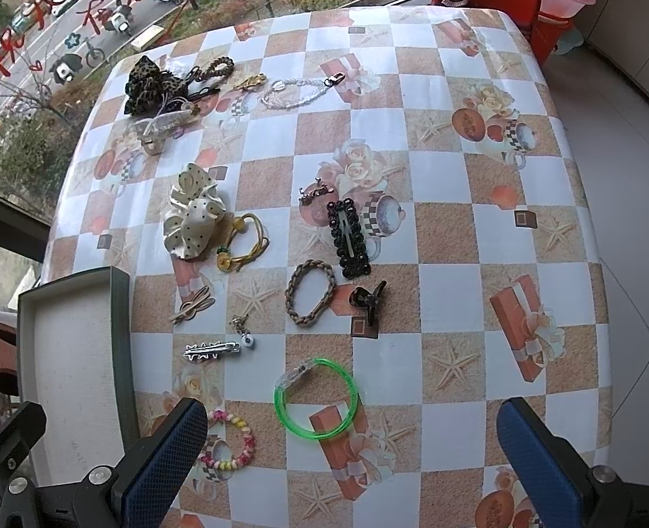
Q: i need the depth for the spot at (116, 158)
Tell me briefly.
A: Estimated at 42.9 centimetres.
Q: Distance of the spot at (444, 423) from the lens? Tell me briefly.
A: Around 27.5 centimetres.
Q: Which is at a greater distance from the camera, the spot at (474, 504) or the spot at (189, 416)? Tell me briefly.
A: The spot at (474, 504) is further away.
Q: Looking at this photo, what's the depth of the spot at (442, 31)? Tell me briefly.
A: I'd estimate 41.9 centimetres.
Q: Does the spot at (252, 331) fall at a range of less than 55 centimetres from the camera? Yes or no?
A: Yes
Q: If you stretched a string from the spot at (442, 31) straight to the spot at (580, 316), how long would it be? Tell me briefly.
A: Roughly 44.6 centimetres.
Q: How far do you reckon the spot at (252, 331) is from the spot at (116, 158)? Tell me briefly.
A: Around 34.7 centimetres, point to point.
